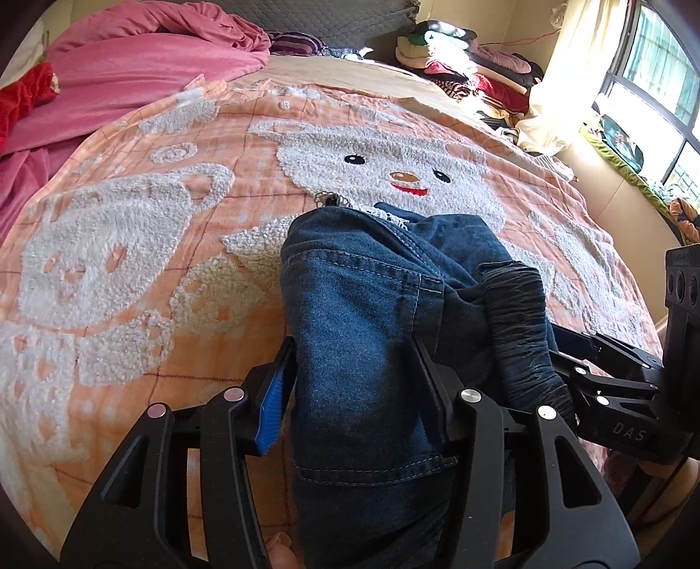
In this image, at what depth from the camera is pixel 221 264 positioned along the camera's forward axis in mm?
171

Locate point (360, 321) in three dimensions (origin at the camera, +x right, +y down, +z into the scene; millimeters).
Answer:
(5, 17, 113)

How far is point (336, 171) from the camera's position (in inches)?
10.43

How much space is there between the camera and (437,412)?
2.77 inches

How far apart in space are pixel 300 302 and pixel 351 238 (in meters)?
0.043

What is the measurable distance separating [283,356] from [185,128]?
1.337 ft

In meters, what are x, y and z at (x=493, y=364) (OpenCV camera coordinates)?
(0.066, 0.039, 0.107)

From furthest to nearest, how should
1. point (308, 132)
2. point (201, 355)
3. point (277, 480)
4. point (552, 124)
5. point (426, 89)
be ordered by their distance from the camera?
1. point (552, 124)
2. point (426, 89)
3. point (308, 132)
4. point (201, 355)
5. point (277, 480)

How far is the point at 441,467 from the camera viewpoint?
0.081 m

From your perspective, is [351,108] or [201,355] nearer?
[201,355]

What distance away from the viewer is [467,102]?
1254 millimetres

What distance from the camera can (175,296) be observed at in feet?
0.494

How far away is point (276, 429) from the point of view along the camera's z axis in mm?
76

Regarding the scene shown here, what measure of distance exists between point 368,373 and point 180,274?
146 mm

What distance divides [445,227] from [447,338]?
109mm

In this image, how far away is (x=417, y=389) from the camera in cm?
9.2

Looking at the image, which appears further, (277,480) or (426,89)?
(426,89)

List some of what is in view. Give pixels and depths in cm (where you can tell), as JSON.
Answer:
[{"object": "peach blanket", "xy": [132, 333], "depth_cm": 12.8}, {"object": "window", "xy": [656, 87]}, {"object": "folded jeans", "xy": [371, 333], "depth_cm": 11.0}]
